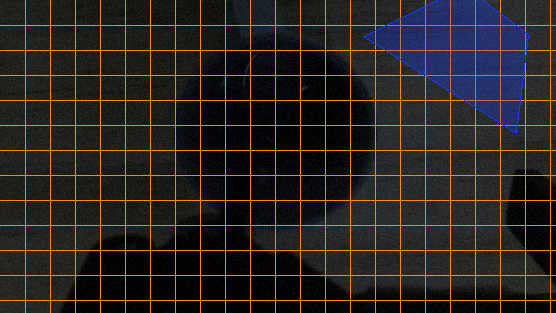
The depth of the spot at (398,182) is 33 cm.
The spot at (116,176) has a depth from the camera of 34 cm.
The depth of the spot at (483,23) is 30 cm.
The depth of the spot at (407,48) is 30 cm.
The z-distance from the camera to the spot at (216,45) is 31 cm.
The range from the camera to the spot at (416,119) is 32 cm.
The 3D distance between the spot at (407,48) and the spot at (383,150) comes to 7 cm.
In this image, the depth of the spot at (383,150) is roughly 33 cm.
